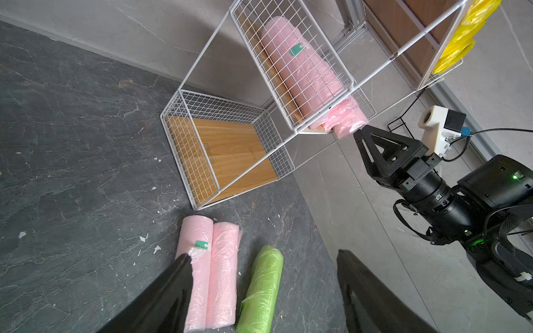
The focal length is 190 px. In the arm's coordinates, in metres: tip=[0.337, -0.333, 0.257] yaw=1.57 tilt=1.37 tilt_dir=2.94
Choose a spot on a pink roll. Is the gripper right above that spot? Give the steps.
Pink roll: at (197, 226)
Spot straight below the gripper: (117, 325)
Error right in the image ≈ 0.039 m
Error up in the image ≈ 0.111 m
Image right, in the arm's axes = (cos(yaw), sin(yaw)) = (cos(1.57), sin(1.57)) = (0.001, 1.000)
Image up, in the arm's axes = (-sin(yaw), cos(yaw)) = (-1.000, 0.001)
Move = error right * image right + error up * image up = 0.039 * (0.001, 1.000) + 0.111 * (-1.000, 0.001) = (-0.111, 0.039) m
Target = tip + move = (0.337, -0.333) + (-0.111, 0.039) = (0.226, -0.294) m
Distance to move = sqrt((-0.111)^2 + 0.039^2) = 0.118 m
Lined up (within 0.02 m)? 0.118 >= 0.02, so no
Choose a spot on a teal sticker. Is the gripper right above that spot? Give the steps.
Teal sticker: at (297, 49)
Spot straight below the gripper: (117, 325)
Error right in the image ≈ 0.000 m
Error up in the image ≈ 0.220 m
Image right, in the arm's axes = (cos(yaw), sin(yaw)) = (cos(1.57), sin(1.57)) = (0.001, 1.000)
Image up, in the arm's axes = (-sin(yaw), cos(yaw)) = (-1.000, 0.001)
Move = error right * image right + error up * image up = 0.000 * (0.001, 1.000) + 0.220 * (-1.000, 0.001) = (-0.220, 0.000) m
Target = tip + move = (0.337, -0.333) + (-0.220, 0.000) = (0.117, -0.333) m
Distance to move = sqrt((-0.220)^2 + 0.000^2) = 0.220 m
Lined up (within 0.02 m)? 0.220 >= 0.02, so no
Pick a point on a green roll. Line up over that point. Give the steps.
Green roll: at (258, 305)
Spot straight below the gripper: (117, 325)
Error right in the image ≈ 0.177 m
Error up in the image ≈ 0.035 m
Image right, in the arm's axes = (cos(yaw), sin(yaw)) = (cos(1.57), sin(1.57)) = (0.001, 1.000)
Image up, in the arm's axes = (-sin(yaw), cos(yaw)) = (-1.000, 0.001)
Move = error right * image right + error up * image up = 0.177 * (0.001, 1.000) + 0.035 * (-1.000, 0.001) = (-0.035, 0.177) m
Target = tip + move = (0.337, -0.333) + (-0.035, 0.177) = (0.302, -0.156) m
Distance to move = sqrt((-0.035)^2 + 0.177^2) = 0.180 m
Lined up to begin with (within 0.02 m)? 0.180 >= 0.02, so no
